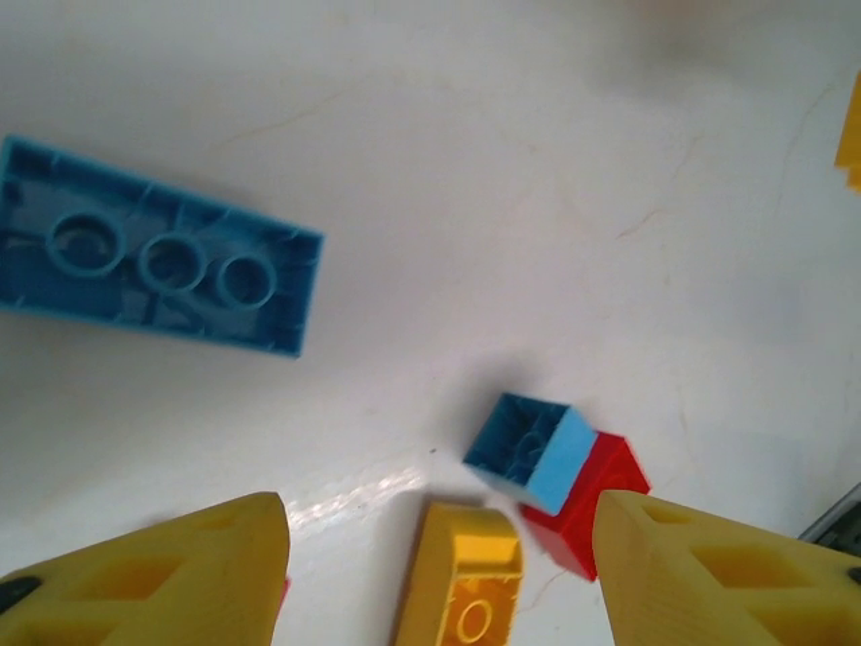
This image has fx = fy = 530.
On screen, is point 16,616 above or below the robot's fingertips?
Below

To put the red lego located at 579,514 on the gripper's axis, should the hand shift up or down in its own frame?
Down

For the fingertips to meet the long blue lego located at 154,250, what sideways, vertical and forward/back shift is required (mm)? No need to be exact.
Left 61mm, up 37mm, forward 39mm

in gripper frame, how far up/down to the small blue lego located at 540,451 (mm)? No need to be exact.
Down 44mm

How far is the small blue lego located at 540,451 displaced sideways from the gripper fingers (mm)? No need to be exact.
Right 34mm

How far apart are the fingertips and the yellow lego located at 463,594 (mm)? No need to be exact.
87mm

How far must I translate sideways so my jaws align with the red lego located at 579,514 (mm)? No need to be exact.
Right 52mm

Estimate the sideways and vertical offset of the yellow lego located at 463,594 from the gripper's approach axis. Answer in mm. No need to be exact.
Right 8mm, down 75mm

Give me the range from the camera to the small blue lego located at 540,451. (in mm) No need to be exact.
178mm

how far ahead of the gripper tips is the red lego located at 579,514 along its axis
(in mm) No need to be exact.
75mm

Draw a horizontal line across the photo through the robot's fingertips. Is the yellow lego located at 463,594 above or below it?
Below

